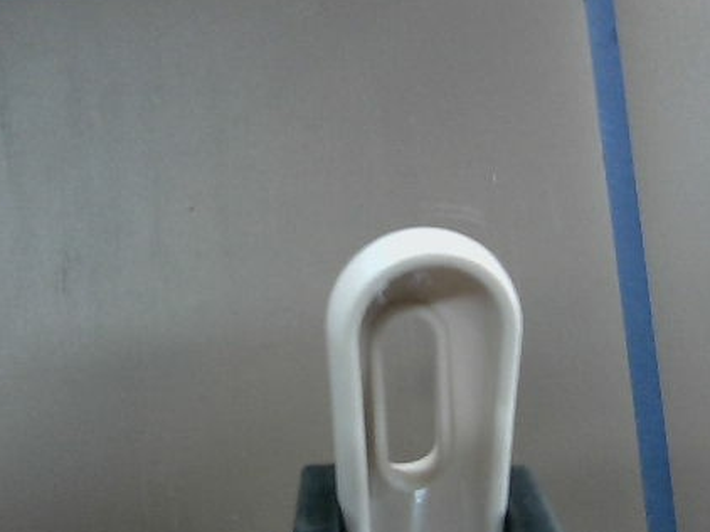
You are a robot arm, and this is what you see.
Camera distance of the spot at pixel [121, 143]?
23.9 centimetres
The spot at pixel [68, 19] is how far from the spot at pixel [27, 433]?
12.4 centimetres
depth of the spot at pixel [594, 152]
25.4 centimetres
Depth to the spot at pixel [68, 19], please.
24.1 centimetres
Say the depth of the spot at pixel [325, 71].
24.8 centimetres
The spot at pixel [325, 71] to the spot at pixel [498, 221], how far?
7.1 centimetres
